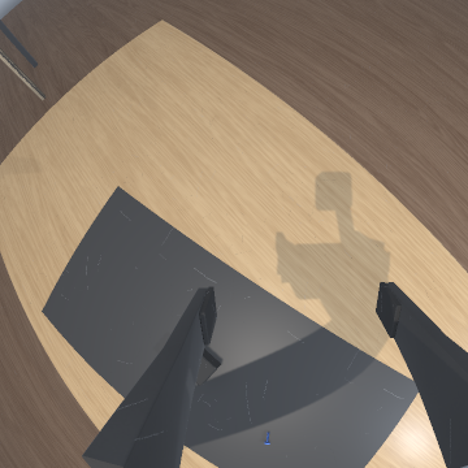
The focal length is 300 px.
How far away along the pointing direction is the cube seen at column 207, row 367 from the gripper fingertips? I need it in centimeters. Looks like 15.0 cm.
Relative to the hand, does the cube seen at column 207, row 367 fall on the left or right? Going by the photo, left.
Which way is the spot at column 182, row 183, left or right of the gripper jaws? Left, no doubt.
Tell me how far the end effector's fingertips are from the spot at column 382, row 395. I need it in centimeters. Something like 31.3 cm.
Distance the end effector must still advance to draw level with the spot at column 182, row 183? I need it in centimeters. Looks like 31.6 cm.
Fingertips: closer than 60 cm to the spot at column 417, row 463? yes
